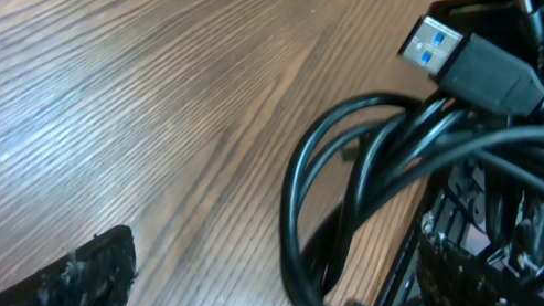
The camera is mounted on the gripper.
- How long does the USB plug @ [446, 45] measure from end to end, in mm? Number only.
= 50
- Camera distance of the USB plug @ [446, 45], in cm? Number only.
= 12.0
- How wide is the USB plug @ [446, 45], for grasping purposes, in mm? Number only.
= 20
